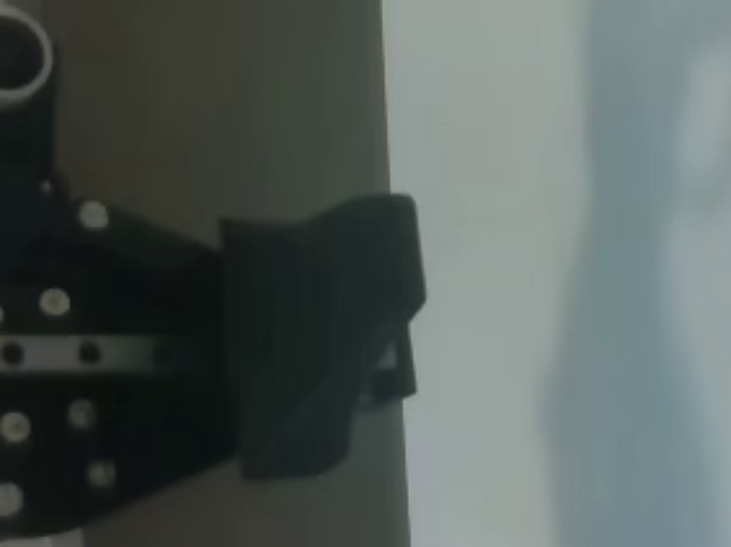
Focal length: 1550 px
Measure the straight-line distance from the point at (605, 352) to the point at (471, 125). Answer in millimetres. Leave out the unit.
174
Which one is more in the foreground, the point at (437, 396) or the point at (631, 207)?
point at (631, 207)
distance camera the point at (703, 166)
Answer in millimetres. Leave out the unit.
527
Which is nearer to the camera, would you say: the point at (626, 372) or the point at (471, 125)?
point at (626, 372)
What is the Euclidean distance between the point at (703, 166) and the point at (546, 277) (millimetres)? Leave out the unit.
153
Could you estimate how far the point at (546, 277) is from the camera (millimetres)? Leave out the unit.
670
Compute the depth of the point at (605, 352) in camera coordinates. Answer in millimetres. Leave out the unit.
617
